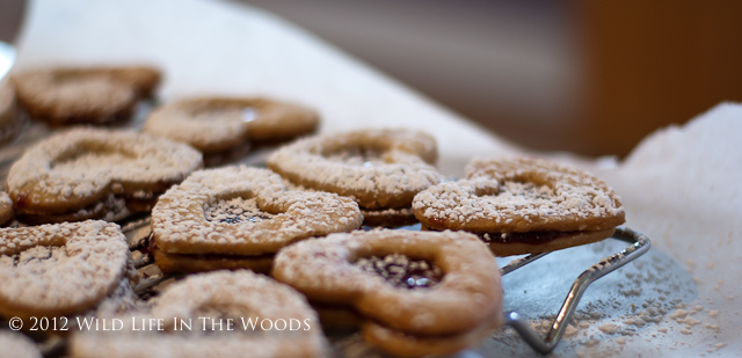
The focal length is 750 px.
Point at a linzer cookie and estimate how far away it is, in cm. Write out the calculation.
Pixel: (240, 220)
Edge pixels: (152, 229), (356, 206)
Apparent size = √((356 − 152)² + (229 − 206)²) = 205 px
True size ≈ 6.0 cm
Depth = focal length × true size / apparent size = 750 × 6.0 / 205 = 22.0 cm
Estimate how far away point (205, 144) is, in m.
0.298
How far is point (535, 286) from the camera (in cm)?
23.3
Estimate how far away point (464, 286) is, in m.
0.180
